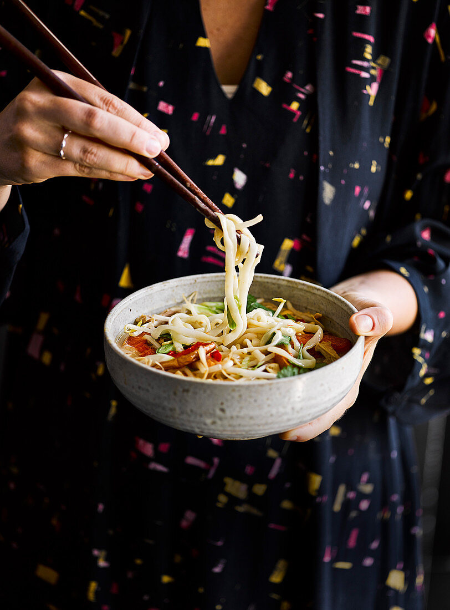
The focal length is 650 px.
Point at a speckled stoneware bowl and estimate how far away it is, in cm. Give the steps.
Location: (230, 396)
Opposite edges: (106, 363), (360, 366)
Size in pixels = √((360 - 106)² + (366 - 363)²) = 254 px
Physical size ≈ 16.7 cm
Distance = focal length · physical size / size in pixels = 650 · 16.7 / 254 = 42.7 cm
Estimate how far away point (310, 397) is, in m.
0.421
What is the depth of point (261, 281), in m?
0.587
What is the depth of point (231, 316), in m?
0.530
